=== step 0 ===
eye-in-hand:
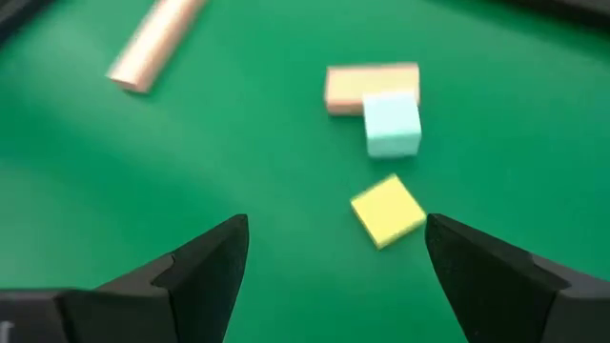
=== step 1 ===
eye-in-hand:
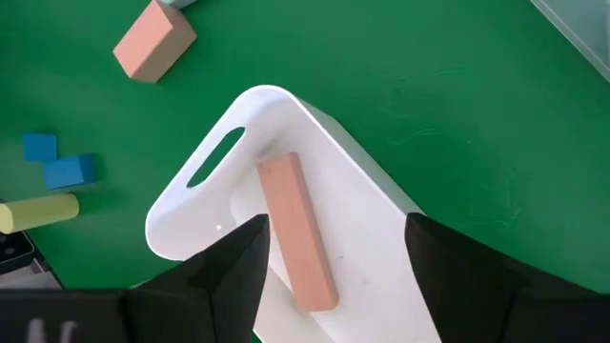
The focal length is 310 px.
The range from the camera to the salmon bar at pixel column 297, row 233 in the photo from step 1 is 231 mm.
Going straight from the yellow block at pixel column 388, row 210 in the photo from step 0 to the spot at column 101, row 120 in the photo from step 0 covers 244 mm.
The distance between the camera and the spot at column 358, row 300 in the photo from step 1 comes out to 234 mm.
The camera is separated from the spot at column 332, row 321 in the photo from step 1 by 244 mm.
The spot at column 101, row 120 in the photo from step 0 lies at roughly 258 mm from the camera.
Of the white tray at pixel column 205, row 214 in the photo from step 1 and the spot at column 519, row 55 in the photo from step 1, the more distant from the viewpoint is the white tray at pixel column 205, row 214 in the photo from step 1.
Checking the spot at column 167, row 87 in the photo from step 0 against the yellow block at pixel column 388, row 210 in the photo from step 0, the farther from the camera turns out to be the spot at column 167, row 87 in the photo from step 0.
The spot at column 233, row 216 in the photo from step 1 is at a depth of 260 mm.
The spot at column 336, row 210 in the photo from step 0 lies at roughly 188 mm from the camera.
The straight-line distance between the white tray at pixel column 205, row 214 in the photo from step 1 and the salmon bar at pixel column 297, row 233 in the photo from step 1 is 72 mm.
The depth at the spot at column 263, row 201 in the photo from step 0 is 200 mm.
